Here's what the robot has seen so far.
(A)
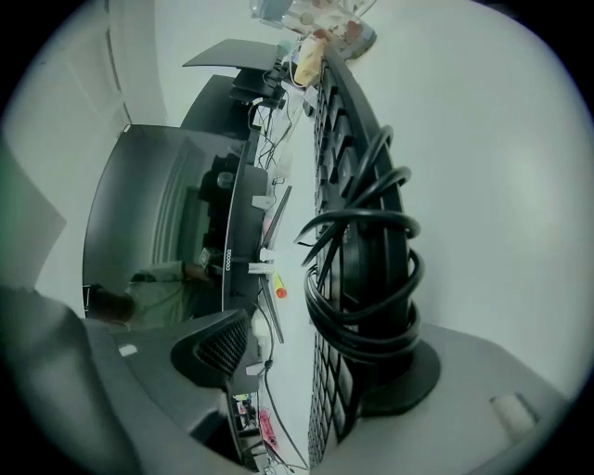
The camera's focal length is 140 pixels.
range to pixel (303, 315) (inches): 8
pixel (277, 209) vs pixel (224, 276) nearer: pixel (224, 276)
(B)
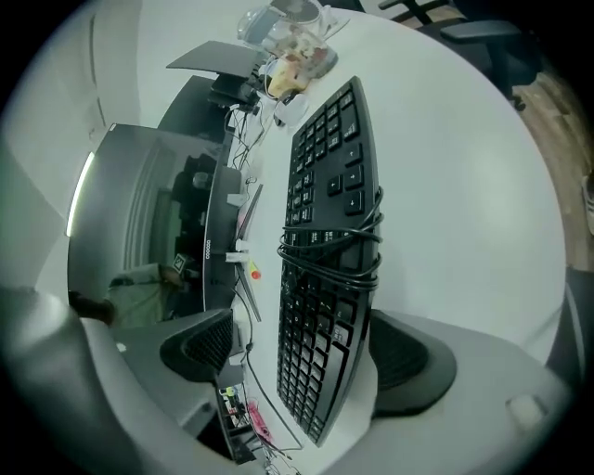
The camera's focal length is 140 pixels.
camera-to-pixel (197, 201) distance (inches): 12
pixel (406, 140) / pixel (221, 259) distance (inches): 18
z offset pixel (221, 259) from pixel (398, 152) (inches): 11
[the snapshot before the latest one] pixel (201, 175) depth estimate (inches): 11
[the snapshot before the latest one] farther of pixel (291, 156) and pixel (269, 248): pixel (269, 248)
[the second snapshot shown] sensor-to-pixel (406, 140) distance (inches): 4
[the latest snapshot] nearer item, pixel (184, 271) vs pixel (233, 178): pixel (184, 271)
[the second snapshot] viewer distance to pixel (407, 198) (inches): 4
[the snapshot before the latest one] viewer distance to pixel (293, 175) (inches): 11
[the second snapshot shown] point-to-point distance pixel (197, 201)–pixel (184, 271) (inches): 7
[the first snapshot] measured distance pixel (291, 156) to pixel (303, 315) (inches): 13
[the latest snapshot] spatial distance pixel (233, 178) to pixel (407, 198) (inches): 20
